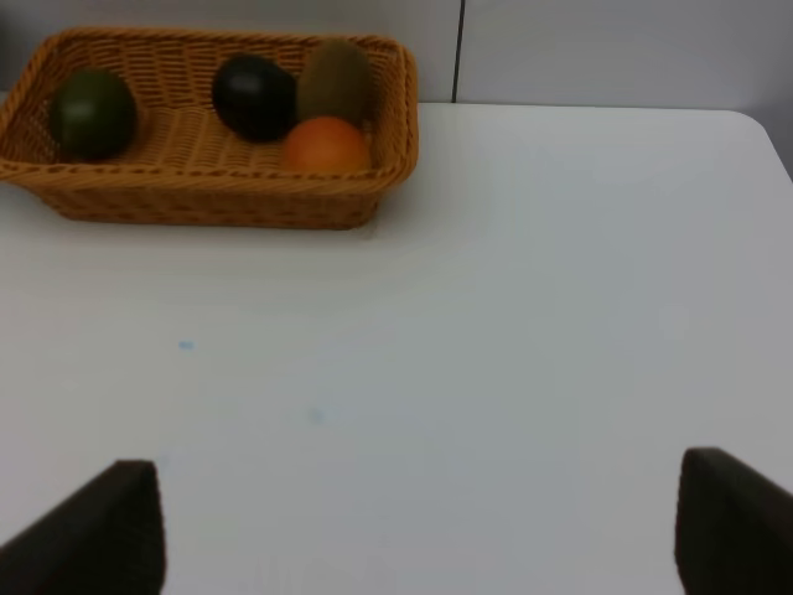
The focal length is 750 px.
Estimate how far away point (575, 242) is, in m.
0.57
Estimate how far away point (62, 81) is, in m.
0.61
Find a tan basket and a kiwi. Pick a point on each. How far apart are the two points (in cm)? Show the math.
Tan basket: at (186, 172), depth ~ 51.4 cm
Kiwi: at (335, 86), depth ~ 60.1 cm
Difference in the image plane ~ 12.5 cm
Depth difference = 60.1 - 51.4 = 8.7 cm
Straight-line distance = sqrt(difference in the image plane**2 + depth difference**2) = sqrt(12.5**2 + 8.7**2) = 15.2 cm
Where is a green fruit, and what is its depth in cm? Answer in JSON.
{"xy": [92, 110], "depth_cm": 56.8}
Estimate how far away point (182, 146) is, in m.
0.63
